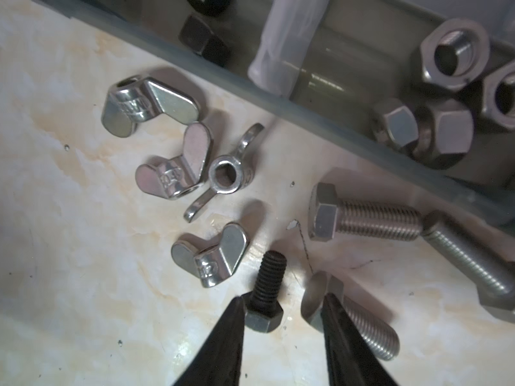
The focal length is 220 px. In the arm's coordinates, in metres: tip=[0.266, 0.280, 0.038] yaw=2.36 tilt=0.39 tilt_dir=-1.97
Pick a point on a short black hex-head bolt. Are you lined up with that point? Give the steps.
Short black hex-head bolt: at (264, 310)
Spot straight below the gripper: (294, 277)
Gap right in the picture ≈ -0.013 m
Gap up in the picture ≈ -0.011 m
Picture right, in the arm's axes = (cos(yaw), sin(yaw)) = (cos(2.36), sin(2.36)) = (-0.710, 0.704)
Picture up, in the arm's axes = (-sin(yaw), cos(yaw)) = (-0.704, -0.710)
Move = gap right × picture right + gap up × picture up = -0.013 × (-0.710, 0.704) + (-0.011) × (-0.704, -0.710) = (0.017, -0.001) m
New position = tip + move = (0.266, 0.280) + (0.017, -0.001) = (0.283, 0.279) m
Length of the move = √(0.017² + (-0.001)²) = 0.017 m
Lined up (within 0.02 m)? 0.017 < 0.02, so yes
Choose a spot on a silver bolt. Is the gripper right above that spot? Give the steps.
Silver bolt: at (369, 219)
Spot straight below the gripper: (294, 277)
Gap right in the picture ≈ 0.036 m
Gap up in the picture ≈ 0.038 m
Picture right, in the arm's axes = (cos(yaw), sin(yaw)) = (cos(2.36), sin(2.36)) = (-0.710, 0.704)
Picture up, in the arm's axes = (-sin(yaw), cos(yaw)) = (-0.704, -0.710)
Move = gap right × picture right + gap up × picture up = 0.036 × (-0.710, 0.704) + 0.038 × (-0.704, -0.710) = (-0.052, -0.002) m
New position = tip + move = (0.266, 0.280) + (-0.052, -0.002) = (0.214, 0.278) m
Length of the move = √((-0.052)² + (-0.002)²) = 0.052 m
Lined up (within 0.02 m)? 0.052 ≥ 0.02, so no
